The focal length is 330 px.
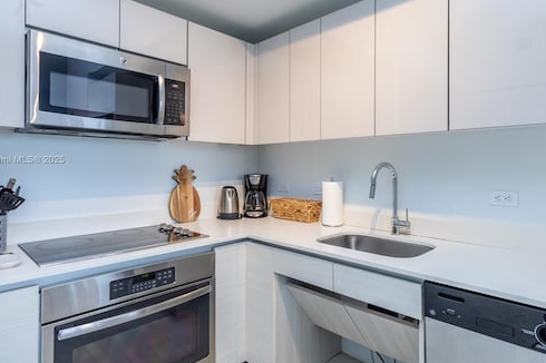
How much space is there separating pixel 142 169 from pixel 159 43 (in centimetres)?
76

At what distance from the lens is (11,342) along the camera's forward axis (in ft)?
3.82

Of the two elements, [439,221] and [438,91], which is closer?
[438,91]

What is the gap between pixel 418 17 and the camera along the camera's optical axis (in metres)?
1.43

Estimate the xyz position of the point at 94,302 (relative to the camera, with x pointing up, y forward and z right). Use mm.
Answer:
(-468, 1332, -696)

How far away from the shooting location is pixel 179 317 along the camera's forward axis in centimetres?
160

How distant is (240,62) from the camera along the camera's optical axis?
2179 mm

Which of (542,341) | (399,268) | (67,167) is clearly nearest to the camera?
(542,341)

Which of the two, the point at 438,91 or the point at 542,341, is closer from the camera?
the point at 542,341

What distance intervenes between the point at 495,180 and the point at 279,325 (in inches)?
50.3

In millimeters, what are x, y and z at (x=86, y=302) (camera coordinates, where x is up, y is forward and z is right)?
(-460, 1311, -715)

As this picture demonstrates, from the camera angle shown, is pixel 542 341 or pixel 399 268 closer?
pixel 542 341

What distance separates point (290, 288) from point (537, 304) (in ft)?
3.42

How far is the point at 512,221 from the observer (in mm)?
1494

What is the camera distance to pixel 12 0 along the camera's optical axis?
4.34 feet

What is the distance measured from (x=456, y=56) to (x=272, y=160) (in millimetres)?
1514

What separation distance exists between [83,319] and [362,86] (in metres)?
1.60

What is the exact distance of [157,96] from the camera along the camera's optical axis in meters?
1.70

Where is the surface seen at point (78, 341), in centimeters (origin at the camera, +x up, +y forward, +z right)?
(-60, 131, -74)

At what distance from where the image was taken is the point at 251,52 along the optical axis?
7.36 feet

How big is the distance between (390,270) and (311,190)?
3.61ft

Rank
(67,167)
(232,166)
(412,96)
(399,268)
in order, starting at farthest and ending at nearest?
(232,166) → (67,167) → (412,96) → (399,268)

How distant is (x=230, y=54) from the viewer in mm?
2118
